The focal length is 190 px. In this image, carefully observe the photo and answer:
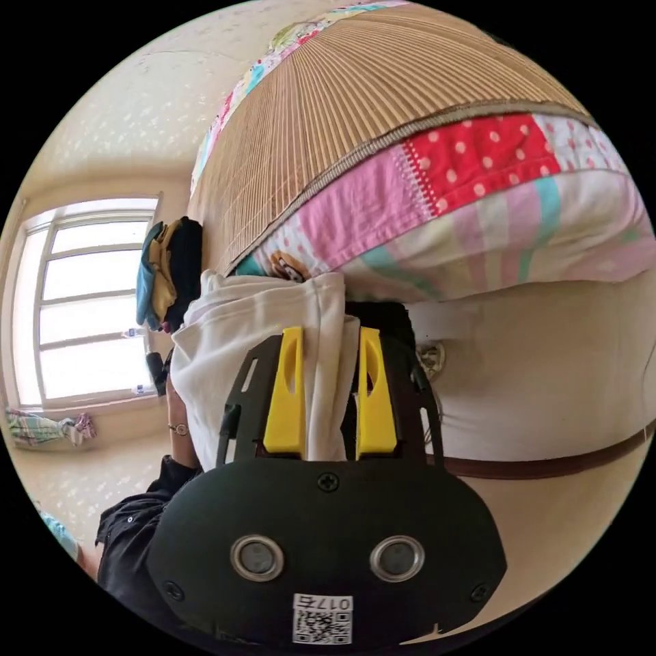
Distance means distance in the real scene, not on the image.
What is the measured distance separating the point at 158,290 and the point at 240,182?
0.436 m

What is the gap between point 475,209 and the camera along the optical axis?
0.094 metres

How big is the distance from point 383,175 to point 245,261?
23.1 centimetres

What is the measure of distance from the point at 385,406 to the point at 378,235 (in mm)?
141

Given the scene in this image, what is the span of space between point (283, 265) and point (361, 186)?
139 millimetres

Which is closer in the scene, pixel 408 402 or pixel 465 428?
pixel 408 402

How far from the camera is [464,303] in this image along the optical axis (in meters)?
0.587

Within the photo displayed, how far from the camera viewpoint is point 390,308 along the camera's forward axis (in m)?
0.397

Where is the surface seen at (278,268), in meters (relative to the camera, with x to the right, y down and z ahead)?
(-0.068, -0.089, 0.242)

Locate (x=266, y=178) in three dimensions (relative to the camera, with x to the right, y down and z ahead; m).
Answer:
(-0.091, -0.229, 0.216)

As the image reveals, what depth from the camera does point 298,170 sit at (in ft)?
0.530

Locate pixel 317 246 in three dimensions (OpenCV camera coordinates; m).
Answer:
(-0.012, -0.092, 0.186)

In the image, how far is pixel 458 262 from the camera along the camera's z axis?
0.162 metres

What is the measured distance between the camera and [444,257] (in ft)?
0.508

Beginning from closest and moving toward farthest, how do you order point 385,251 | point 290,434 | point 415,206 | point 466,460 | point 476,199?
point 290,434, point 476,199, point 415,206, point 385,251, point 466,460

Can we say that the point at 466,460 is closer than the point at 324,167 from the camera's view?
No

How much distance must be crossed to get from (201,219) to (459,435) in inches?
54.53

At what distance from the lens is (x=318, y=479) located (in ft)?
0.148

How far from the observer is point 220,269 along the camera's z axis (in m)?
0.347

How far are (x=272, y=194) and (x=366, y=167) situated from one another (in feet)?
0.472

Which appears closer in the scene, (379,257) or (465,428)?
(379,257)

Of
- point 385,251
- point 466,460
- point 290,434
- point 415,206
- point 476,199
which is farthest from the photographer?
point 466,460

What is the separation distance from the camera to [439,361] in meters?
0.604
